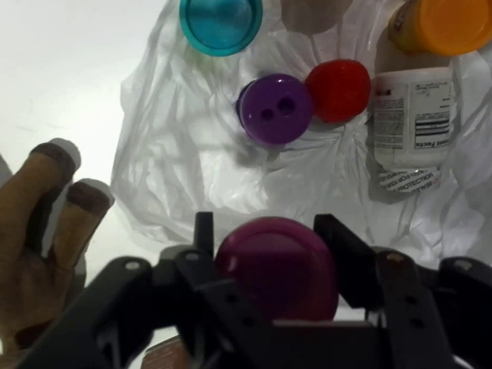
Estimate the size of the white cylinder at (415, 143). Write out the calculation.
Actual size ≈ 8.1 cm
Edge pixels: (412, 70), (417, 190)
Apparent size = sqrt((417 - 412)^2 + (190 - 70)^2) = 120 px
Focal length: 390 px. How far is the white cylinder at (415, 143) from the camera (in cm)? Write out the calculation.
Distance from the camera = focal length * actual size / apparent size = 390 * 8.1 / 120 = 26.3 cm
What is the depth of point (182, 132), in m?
0.28
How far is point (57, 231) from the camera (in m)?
0.30
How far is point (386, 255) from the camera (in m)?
0.12
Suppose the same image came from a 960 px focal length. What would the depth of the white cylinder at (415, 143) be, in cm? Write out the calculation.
Distance from the camera = focal length * actual size / apparent size = 960 * 8.1 / 120 = 64.8 cm
